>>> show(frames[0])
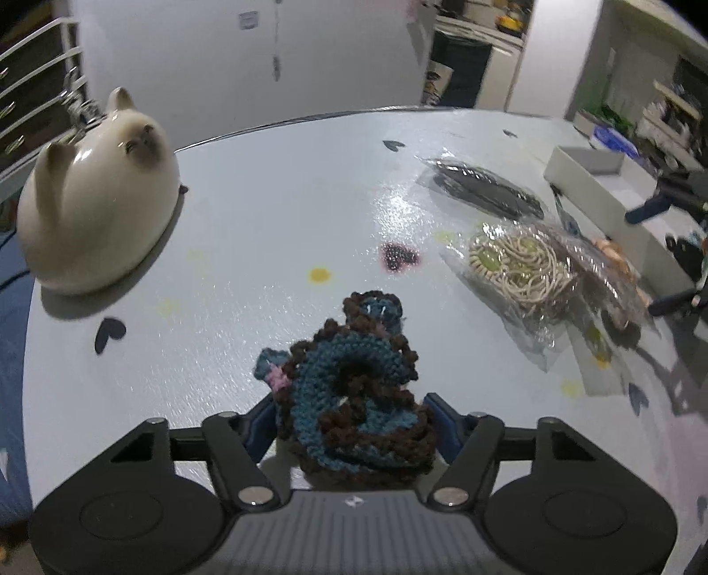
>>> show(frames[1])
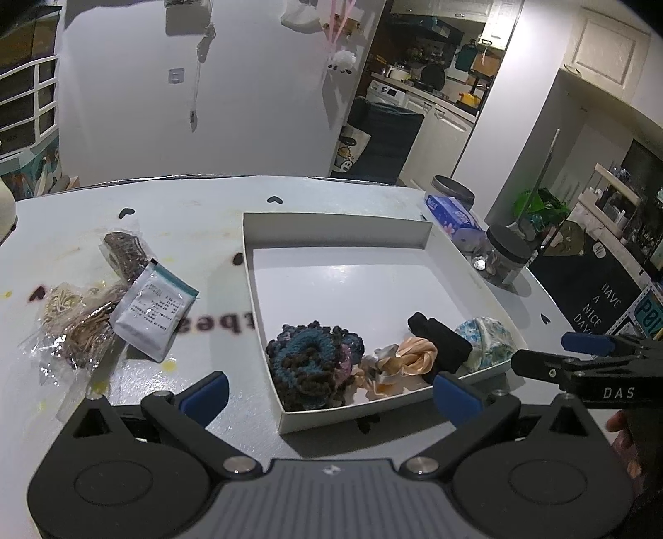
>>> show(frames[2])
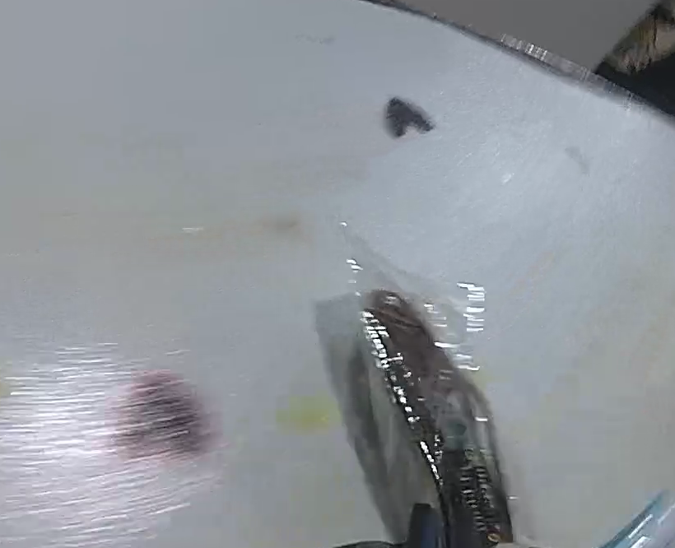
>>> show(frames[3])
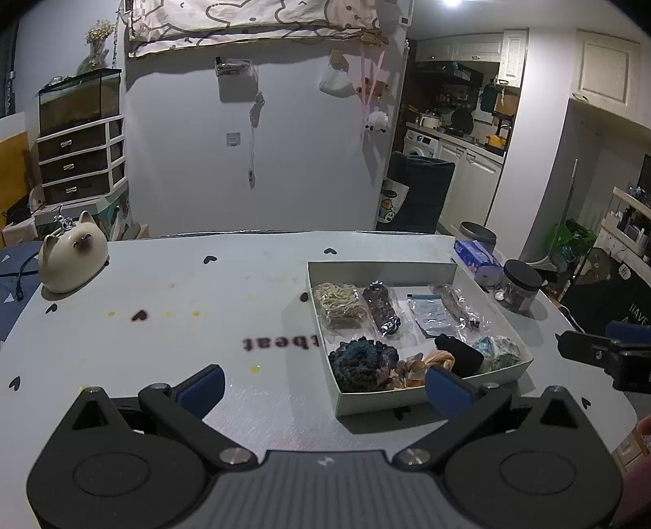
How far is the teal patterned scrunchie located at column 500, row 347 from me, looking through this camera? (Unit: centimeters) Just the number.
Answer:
39.6
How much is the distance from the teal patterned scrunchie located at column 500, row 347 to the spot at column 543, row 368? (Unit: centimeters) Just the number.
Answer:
15.7
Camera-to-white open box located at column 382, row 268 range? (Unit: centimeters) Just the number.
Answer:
56.6
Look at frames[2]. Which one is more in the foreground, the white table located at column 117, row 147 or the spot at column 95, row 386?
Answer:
spot at column 95, row 386
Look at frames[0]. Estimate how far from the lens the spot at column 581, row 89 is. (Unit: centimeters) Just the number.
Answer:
120.5
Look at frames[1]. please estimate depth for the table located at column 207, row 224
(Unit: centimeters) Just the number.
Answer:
43.1
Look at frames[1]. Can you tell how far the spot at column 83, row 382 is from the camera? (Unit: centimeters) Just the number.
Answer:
22.5
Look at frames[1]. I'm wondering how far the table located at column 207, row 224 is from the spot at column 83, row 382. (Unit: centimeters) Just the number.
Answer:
29.1
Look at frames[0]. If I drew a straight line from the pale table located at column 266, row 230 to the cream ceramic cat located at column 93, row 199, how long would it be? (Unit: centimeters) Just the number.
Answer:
13.9
